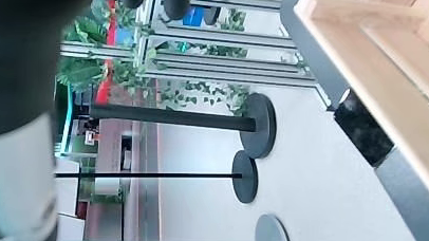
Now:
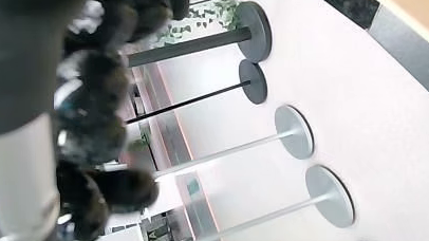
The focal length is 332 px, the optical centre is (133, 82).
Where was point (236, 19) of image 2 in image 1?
[244, 107]
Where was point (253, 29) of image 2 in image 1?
[258, 122]
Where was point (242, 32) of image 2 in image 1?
[247, 121]
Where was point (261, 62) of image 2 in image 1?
[258, 160]
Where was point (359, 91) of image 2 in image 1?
[352, 227]
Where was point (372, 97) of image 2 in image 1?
[364, 239]
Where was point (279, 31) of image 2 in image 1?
[284, 134]
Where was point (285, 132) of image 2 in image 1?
out of view
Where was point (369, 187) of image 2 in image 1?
out of view
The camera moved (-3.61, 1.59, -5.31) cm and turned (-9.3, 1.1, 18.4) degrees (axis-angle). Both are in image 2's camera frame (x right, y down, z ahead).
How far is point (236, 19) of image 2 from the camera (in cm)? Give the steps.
In image 1: (244, 107)
Lens distortion: small
Without the rotation = (244, 107) rotated by (9.3, -1.1, -18.4) degrees = (232, 18)
Shift in x = 232 - 236 = -4 px, too small to triangulate
Depth by eye ~ 194.6 cm
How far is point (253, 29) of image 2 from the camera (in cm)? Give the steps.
In image 1: (258, 122)
Lens distortion: small
Without the rotation = (258, 122) rotated by (9.3, -1.1, -18.4) degrees = (249, 28)
Shift in x = 249 - 253 = -4 px, too small to triangulate
Depth by eye ~ 176.7 cm
